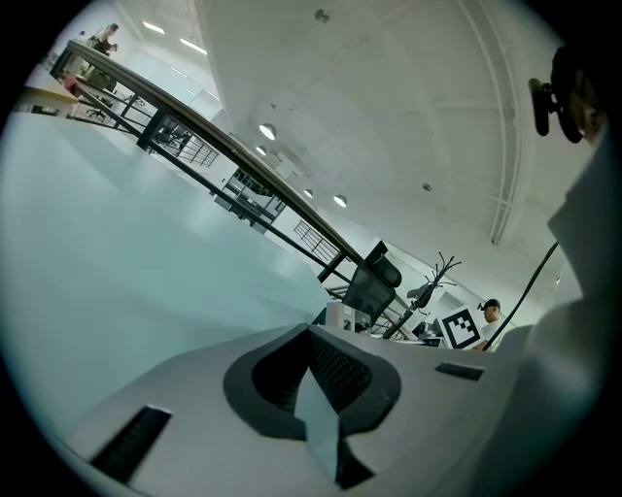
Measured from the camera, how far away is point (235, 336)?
172 millimetres

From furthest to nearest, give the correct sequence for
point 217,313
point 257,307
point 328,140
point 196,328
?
point 328,140 → point 257,307 → point 217,313 → point 196,328

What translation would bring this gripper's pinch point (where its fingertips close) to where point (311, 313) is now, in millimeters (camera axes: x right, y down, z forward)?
(-8, 134, 284)

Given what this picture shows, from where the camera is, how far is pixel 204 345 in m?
0.128

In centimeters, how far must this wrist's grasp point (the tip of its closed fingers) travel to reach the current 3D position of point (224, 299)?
18.7

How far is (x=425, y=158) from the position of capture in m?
2.254

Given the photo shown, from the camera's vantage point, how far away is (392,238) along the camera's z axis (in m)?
3.819

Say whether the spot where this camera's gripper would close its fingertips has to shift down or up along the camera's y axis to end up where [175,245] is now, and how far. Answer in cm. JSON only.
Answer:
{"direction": "up", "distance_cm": 5.7}

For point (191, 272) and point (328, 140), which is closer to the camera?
point (191, 272)

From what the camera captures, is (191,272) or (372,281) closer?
(191,272)

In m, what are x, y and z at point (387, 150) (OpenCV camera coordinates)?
(1.703, -2.169, 2.743)

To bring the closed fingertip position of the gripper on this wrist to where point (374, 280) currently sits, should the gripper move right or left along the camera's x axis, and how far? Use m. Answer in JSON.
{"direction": "right", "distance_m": 0.511}

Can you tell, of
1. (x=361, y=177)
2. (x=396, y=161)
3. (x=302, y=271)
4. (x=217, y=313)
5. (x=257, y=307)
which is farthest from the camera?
(x=361, y=177)

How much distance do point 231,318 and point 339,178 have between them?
526.5 cm

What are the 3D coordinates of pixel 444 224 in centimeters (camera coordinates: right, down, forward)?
(331.8, -55.9, 290.5)

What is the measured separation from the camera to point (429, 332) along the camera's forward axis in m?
0.180

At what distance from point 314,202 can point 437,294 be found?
6087mm

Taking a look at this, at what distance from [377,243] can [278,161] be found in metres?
4.842

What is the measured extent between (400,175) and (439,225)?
160.8 cm

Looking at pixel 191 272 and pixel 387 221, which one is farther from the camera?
pixel 387 221

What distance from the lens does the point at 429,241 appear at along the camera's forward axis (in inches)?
121.07

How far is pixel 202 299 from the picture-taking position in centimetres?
18.0

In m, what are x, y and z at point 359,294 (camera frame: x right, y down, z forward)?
(0.371, 0.372, 1.086)

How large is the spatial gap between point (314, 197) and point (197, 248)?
273.94 inches

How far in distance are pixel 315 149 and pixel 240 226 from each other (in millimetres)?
4705

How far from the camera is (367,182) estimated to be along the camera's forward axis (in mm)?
4058

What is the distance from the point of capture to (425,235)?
319.1cm
